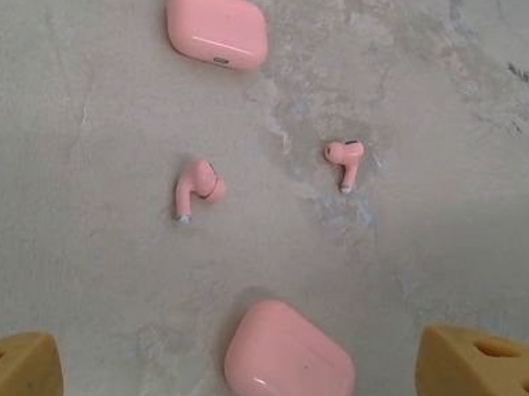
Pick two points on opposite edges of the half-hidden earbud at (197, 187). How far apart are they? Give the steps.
True span ≈ 2.4 cm
Edges: (174, 204), (216, 175)
Apparent span = √((216 - 174)² + (204 - 175)²) = 51 px
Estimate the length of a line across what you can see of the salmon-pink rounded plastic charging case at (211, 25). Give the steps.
True span ≈ 5.8 cm
Edges: (167, 11), (266, 44)
Apparent span = √((266 - 167)² + (44 - 11)²) = 104 px
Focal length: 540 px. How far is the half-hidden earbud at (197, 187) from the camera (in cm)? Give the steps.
Distance from the camera = focal length × true span / apparent span = 540 × 2.4 / 51 = 25.4 cm
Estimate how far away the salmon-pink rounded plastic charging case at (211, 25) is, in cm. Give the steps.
Distance from the camera = focal length × true span / apparent span = 540 × 5.8 / 104 = 30.1 cm
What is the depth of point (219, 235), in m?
0.258
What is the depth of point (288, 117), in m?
0.316
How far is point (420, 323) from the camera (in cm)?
29.8
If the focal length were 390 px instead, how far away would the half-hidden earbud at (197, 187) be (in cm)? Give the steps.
Distance from the camera = focal length × true span / apparent span = 390 × 2.4 / 51 = 18.4 cm
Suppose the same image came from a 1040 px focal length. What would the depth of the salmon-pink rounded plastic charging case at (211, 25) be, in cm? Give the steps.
Distance from the camera = focal length × true span / apparent span = 1040 × 5.8 / 104 = 58.0 cm
